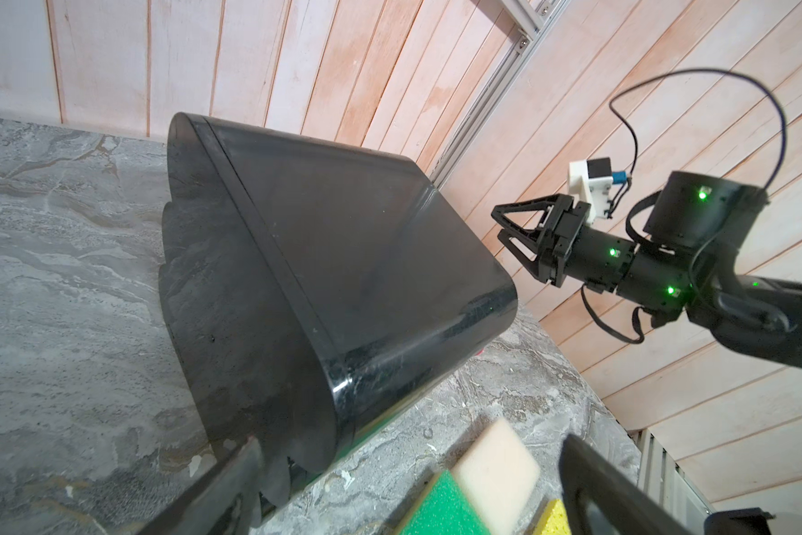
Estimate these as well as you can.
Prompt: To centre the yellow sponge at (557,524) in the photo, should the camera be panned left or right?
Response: Right

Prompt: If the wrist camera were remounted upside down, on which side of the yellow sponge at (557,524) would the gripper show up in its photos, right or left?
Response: Right

